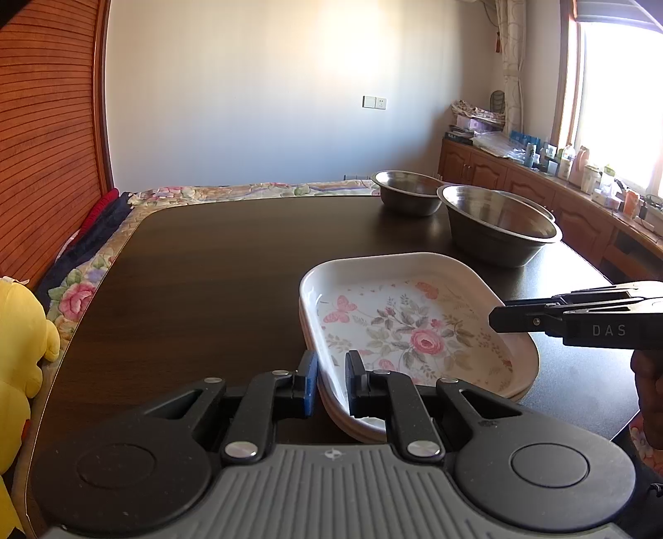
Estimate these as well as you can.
**Say how far the point at (477, 262) is from the point at (209, 170). In feet, please. Roughly is fine. Write numbers in words.**
seven feet

**Straight-line distance, the point at (546, 138) to the point at (582, 208)? In feet, please. Roughly is fine. Write numbers in words.**
three feet

**What is the depth value of the point at (468, 53)? In feet, please. Roughly is fine. Write numbers in words.**
six feet

**depth of the point at (148, 108)
In feet, please. Roughly is fine. Write numbers in words.**
five feet

